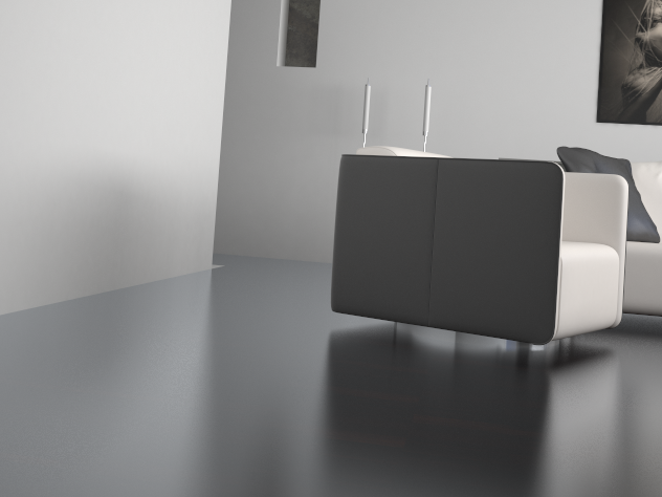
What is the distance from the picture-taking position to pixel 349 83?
22.9 ft

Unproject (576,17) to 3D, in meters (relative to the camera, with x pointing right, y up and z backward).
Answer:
(1.79, 1.68, -6.69)

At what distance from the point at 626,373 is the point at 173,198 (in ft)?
8.75

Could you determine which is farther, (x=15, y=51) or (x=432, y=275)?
(x=432, y=275)

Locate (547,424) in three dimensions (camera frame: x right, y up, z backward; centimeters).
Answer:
(50, -40, -221)

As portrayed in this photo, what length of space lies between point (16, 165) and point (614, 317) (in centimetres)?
232

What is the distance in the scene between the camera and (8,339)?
273cm

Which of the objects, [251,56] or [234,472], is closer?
[234,472]

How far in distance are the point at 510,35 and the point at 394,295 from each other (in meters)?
3.90

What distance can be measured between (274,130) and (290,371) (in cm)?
467

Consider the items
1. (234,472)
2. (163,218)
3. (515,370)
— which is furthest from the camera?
(163,218)

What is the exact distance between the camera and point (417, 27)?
6870mm

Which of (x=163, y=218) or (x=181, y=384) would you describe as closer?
(x=181, y=384)

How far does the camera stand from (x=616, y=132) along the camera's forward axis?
668 centimetres

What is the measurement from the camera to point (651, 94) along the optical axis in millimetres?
6629

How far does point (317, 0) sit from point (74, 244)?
415 cm

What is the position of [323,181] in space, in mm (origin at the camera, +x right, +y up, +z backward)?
(-61, 509, -7032)

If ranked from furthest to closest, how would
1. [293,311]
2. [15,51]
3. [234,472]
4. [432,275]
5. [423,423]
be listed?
1. [293,311]
2. [432,275]
3. [15,51]
4. [423,423]
5. [234,472]

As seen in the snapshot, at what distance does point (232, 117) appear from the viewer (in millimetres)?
7124

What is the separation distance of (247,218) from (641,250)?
11.5 ft

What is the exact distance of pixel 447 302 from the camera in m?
3.33

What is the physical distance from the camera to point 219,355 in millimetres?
2742

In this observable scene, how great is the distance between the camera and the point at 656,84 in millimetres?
6620
